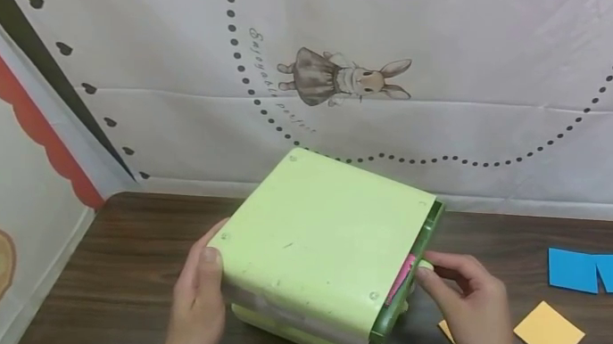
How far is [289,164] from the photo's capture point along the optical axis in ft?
1.77

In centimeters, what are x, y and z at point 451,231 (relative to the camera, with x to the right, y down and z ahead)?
(25.0, 11.6, 72.5)

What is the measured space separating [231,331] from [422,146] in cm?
41.0

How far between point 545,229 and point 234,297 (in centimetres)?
52.5

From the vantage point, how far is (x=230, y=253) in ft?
1.50

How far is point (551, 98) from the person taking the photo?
550 mm

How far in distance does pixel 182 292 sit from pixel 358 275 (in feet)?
0.57

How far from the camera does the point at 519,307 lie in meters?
0.59

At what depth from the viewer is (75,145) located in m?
0.73

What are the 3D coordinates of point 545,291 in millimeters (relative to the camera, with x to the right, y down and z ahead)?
(365, 204, 604)

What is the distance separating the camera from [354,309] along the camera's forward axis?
412 mm

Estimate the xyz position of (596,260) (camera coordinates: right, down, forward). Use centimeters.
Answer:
(46.4, 15.9, 62.0)

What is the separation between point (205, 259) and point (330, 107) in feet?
0.95

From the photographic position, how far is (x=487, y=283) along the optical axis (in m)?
0.41

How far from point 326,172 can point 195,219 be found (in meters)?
0.35

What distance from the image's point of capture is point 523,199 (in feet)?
2.23

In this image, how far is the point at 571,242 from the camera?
65.8 centimetres

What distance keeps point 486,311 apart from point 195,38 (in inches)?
18.64
